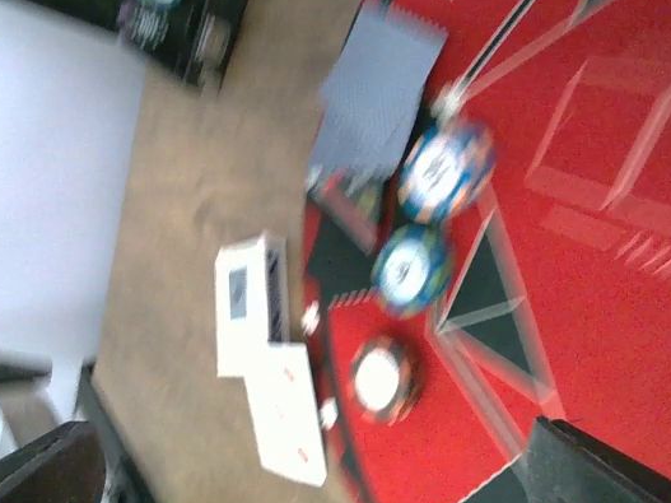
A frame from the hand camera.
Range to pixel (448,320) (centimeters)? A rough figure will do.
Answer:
24
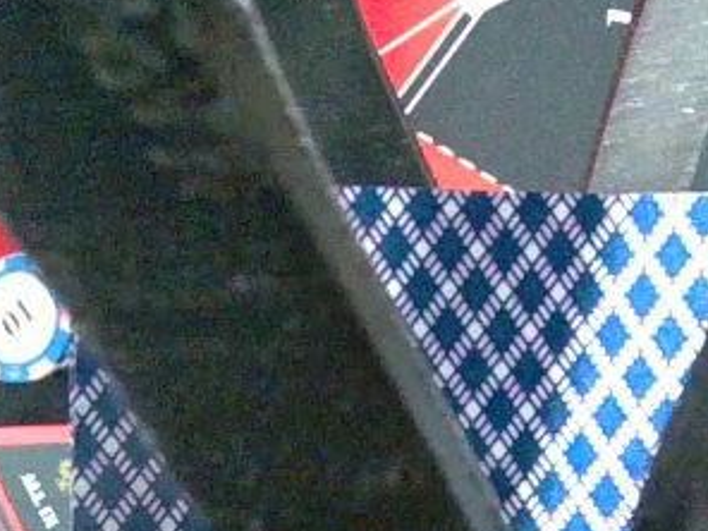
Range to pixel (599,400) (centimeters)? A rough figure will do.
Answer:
7
